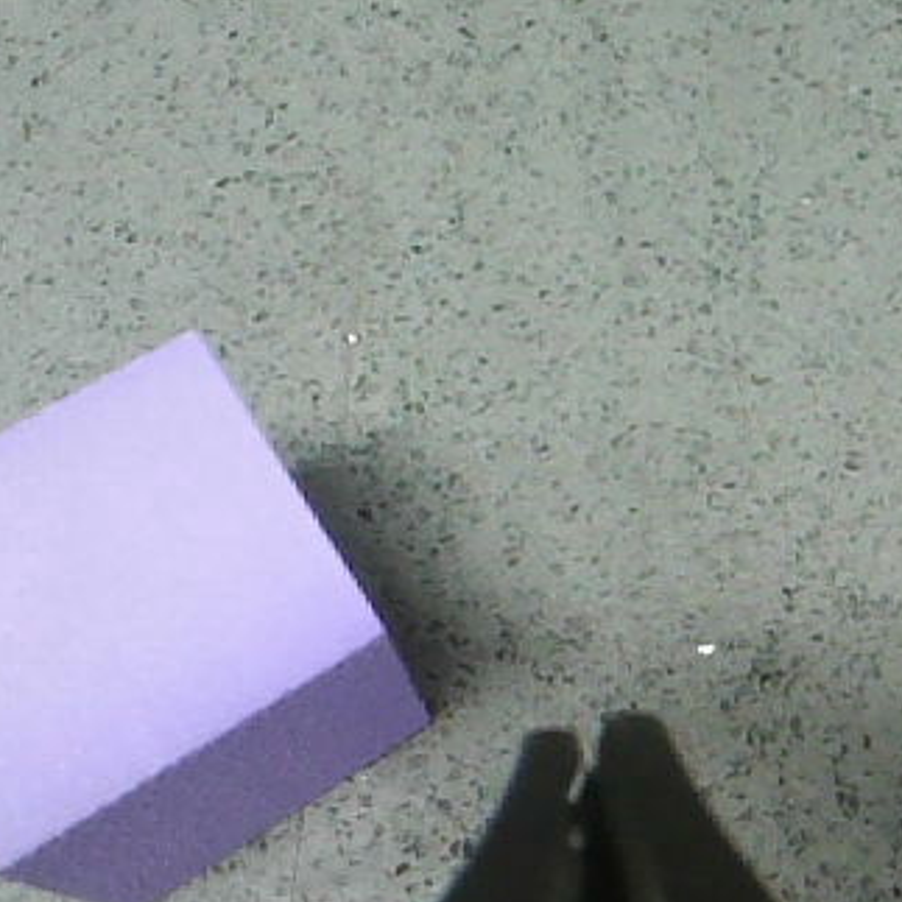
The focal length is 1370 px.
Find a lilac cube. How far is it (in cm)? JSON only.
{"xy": [138, 652], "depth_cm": 19.6}
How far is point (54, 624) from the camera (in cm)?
19.8
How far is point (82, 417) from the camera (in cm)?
21.0
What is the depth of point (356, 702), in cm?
21.4
